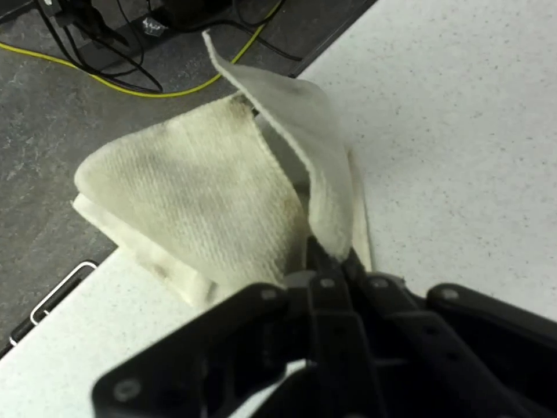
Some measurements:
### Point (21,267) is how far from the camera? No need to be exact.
1.27 metres

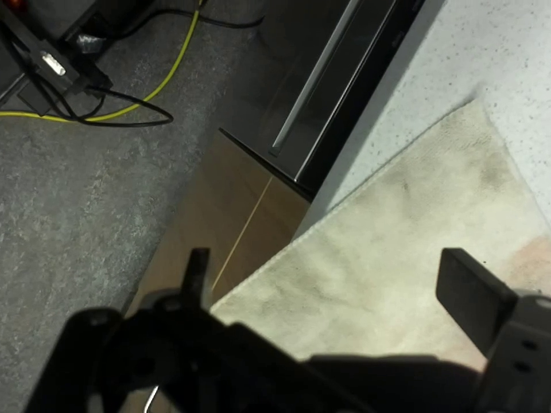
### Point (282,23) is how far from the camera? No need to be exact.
0.93 metres

